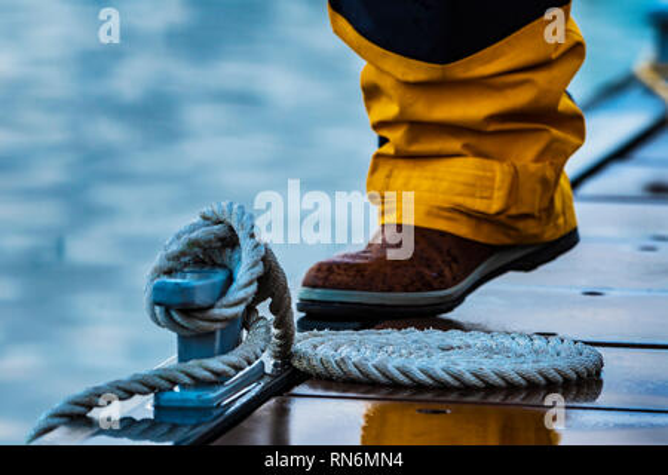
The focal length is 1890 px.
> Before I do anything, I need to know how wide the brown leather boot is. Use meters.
about 0.09 metres
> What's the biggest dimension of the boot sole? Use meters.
about 0.30 metres
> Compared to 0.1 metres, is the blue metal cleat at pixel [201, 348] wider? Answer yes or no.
no
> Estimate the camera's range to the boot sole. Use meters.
about 1.99 metres
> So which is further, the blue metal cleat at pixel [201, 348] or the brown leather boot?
the brown leather boot
